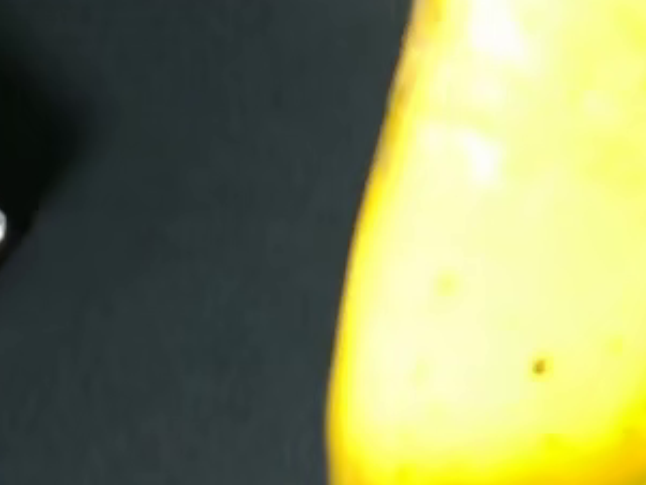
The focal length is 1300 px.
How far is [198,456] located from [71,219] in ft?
0.21

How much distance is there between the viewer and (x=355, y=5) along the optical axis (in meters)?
0.30

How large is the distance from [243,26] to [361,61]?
0.102 feet

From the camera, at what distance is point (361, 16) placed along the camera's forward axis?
0.30 m

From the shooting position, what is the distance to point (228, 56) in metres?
0.31

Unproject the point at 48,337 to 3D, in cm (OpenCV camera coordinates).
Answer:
(-6.5, 2.3, 31.9)

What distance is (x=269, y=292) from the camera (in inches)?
11.99

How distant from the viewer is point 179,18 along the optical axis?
318 millimetres

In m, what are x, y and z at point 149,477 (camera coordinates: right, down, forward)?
(-0.040, 0.054, 0.308)

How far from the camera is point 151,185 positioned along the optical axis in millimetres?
316

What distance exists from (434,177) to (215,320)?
0.697ft

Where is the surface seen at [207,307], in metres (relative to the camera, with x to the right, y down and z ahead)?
(-0.027, 0.015, 0.308)

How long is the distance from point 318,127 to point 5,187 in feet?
0.26

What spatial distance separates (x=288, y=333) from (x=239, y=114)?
0.175 feet

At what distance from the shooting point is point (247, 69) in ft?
1.02

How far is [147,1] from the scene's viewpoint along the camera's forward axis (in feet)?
1.05

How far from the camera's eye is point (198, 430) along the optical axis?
30.6cm
